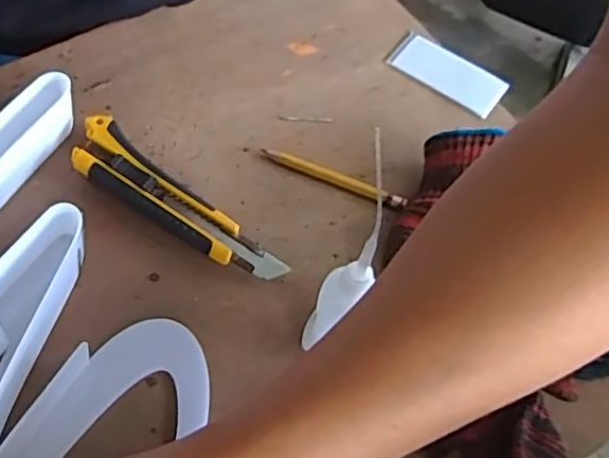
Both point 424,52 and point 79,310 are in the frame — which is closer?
point 79,310

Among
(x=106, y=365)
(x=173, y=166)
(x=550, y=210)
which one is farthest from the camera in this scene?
(x=173, y=166)

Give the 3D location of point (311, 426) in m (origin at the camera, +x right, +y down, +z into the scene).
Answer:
(0.002, 0.080, 0.265)

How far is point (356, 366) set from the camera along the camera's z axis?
0.27 meters

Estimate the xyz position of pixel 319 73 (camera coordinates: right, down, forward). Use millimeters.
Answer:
(6, -115, 512)

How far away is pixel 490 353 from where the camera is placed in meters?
0.25

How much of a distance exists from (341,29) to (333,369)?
336 millimetres

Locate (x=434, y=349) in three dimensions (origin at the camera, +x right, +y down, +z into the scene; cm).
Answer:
(4.4, 4.5, 25.4)

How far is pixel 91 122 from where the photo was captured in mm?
420

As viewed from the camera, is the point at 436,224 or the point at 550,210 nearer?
the point at 550,210

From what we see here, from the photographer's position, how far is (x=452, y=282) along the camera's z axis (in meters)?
0.26

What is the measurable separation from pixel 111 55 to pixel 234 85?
0.10m

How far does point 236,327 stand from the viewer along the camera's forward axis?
39.4 centimetres

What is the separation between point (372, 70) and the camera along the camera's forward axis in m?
0.52

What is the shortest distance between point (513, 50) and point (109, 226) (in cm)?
37.1

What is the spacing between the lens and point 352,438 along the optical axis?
26.4cm

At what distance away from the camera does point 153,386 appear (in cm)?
36.1

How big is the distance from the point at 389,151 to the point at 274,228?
10.5 cm

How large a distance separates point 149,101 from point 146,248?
119mm

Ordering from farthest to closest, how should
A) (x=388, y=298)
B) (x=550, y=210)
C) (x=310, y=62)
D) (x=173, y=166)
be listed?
1. (x=310, y=62)
2. (x=173, y=166)
3. (x=388, y=298)
4. (x=550, y=210)

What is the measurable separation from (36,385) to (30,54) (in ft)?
0.83

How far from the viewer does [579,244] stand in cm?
23.8

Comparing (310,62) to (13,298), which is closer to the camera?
(13,298)
